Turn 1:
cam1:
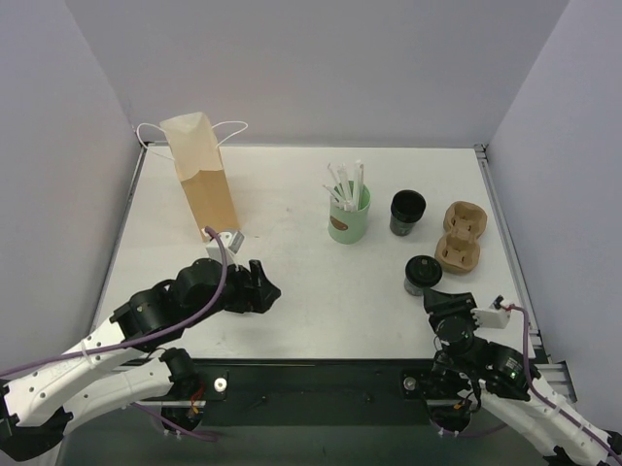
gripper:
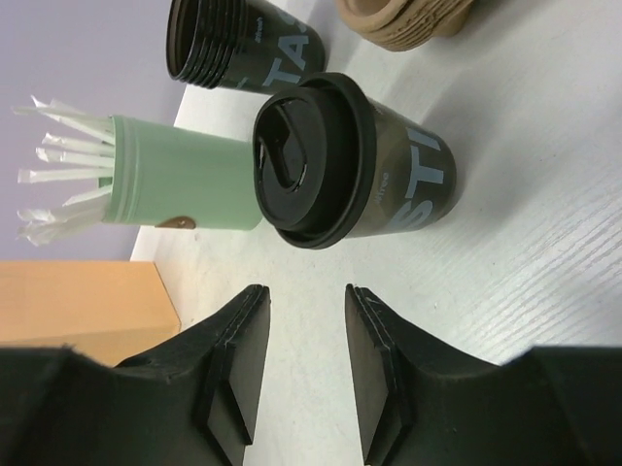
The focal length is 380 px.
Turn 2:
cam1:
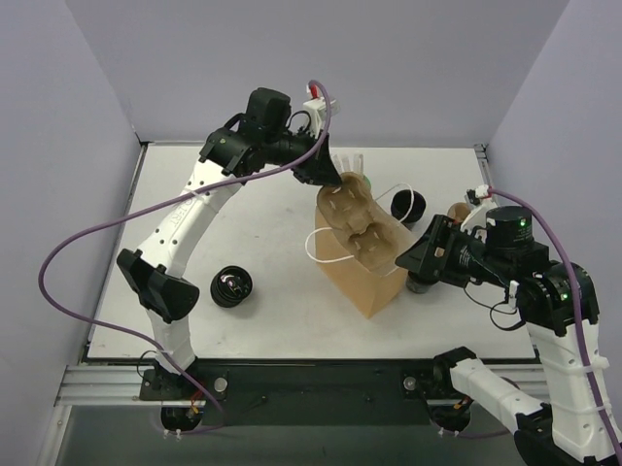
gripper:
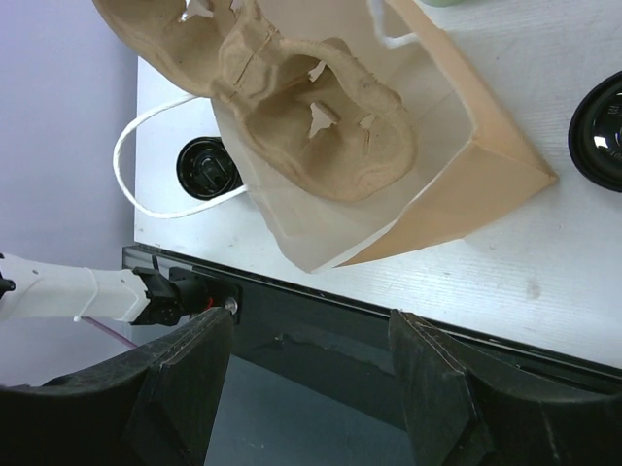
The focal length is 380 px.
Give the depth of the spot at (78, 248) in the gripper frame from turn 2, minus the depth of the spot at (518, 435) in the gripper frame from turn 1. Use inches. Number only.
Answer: 29.9
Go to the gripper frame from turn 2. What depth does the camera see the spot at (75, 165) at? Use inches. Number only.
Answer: 30.5
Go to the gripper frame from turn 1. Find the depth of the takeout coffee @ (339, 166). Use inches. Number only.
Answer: 6.5
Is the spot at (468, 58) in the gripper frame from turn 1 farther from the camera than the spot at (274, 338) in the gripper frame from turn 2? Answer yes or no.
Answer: no
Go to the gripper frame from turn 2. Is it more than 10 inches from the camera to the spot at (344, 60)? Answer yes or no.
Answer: no
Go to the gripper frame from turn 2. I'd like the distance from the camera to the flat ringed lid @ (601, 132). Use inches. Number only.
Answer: 10.1
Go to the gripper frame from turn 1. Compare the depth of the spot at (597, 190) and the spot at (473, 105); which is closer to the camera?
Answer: spot at (597, 190)
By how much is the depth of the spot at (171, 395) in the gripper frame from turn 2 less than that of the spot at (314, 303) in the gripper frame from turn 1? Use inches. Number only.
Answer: 10.7
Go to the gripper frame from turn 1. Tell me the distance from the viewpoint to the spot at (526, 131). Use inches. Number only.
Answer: 7.9
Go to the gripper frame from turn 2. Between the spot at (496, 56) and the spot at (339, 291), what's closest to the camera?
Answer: spot at (496, 56)
